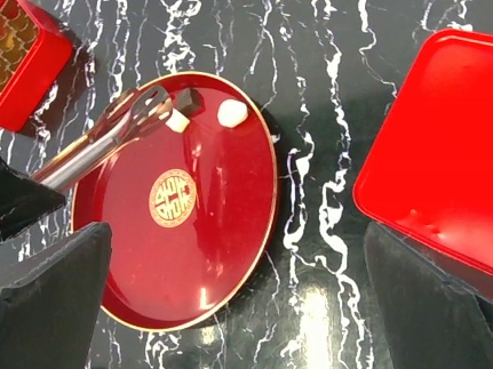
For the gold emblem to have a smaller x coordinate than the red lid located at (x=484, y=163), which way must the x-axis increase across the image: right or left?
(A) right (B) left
(A)
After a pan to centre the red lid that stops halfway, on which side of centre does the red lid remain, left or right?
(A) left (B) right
(B)
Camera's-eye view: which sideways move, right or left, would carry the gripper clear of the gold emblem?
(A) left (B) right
(B)
